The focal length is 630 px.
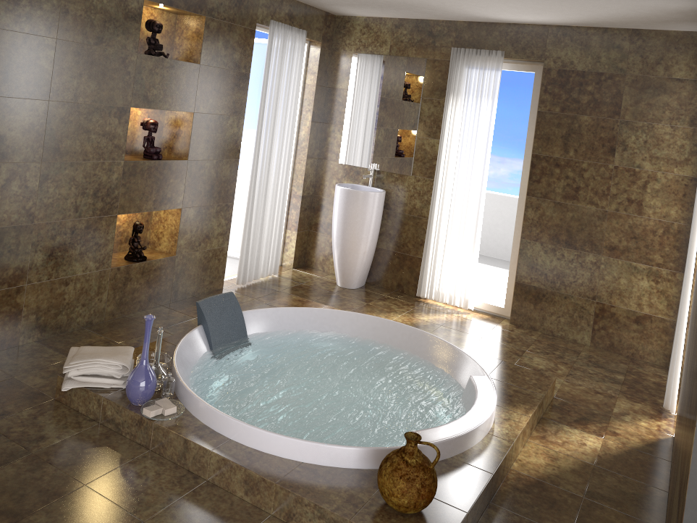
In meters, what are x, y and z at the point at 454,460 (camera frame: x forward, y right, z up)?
(3.03, 0.47, -0.85)

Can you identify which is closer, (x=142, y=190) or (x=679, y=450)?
(x=679, y=450)

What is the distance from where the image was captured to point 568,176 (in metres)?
4.99

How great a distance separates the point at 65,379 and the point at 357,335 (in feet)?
6.15

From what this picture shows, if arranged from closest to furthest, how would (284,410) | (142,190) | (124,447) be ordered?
1. (124,447)
2. (284,410)
3. (142,190)

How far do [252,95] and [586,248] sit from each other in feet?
11.1

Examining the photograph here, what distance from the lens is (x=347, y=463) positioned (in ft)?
9.36

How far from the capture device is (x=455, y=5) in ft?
14.8

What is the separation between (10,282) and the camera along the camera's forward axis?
3664mm

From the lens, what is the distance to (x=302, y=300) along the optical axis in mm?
4898

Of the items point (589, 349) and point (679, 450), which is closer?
point (679, 450)

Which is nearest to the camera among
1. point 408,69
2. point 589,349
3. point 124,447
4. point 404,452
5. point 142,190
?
point 404,452

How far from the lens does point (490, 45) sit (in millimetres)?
5110

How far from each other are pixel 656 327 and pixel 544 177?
1365 mm

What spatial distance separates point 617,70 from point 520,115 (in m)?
15.6

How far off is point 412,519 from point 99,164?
273cm

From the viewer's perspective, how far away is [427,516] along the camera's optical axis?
2620 millimetres

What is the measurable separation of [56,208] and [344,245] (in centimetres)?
253

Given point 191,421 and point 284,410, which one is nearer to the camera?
point 191,421

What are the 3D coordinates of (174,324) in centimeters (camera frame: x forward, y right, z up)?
(446, -117, -41)

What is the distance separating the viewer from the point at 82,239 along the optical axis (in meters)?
4.00

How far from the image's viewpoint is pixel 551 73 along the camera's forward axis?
193 inches

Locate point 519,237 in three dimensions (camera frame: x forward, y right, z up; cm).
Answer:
(538, 145, 21)
